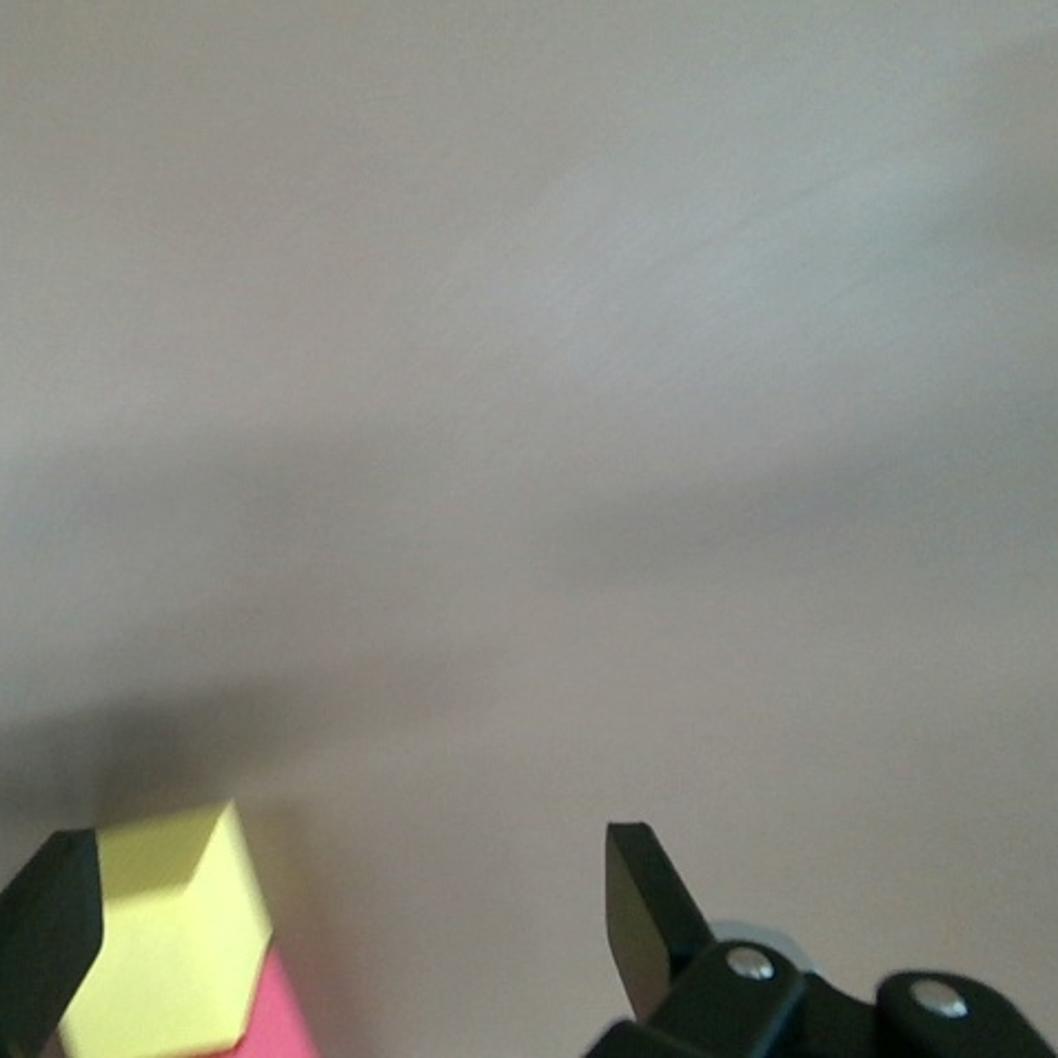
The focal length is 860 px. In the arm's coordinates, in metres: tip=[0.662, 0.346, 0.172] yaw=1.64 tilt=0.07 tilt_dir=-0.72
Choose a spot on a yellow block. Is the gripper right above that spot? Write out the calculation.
Yellow block: at (171, 981)
Where the gripper would land: (400, 608)
Offset right in the image ≈ -0.078 m
Offset up in the image ≈ -0.118 m
Image right, in the arm's axes = (cos(yaw), sin(yaw)) = (cos(1.64), sin(1.64)) = (-0.069, 0.998)
Image up, in the arm's axes = (-sin(yaw), cos(yaw)) = (-0.998, -0.069)
Move = offset right × image right + offset up × image up = -0.078 × (-0.069, 0.998) + (-0.118) × (-0.998, -0.069) = (0.123, -0.070) m
New position = tip + move = (0.662, 0.346) + (0.123, -0.070) = (0.785, 0.276) m
Distance to move = √(0.123² + (-0.070)²) = 0.142 m
Lined up (within 0.02 m)? 0.142 ≥ 0.02, so no
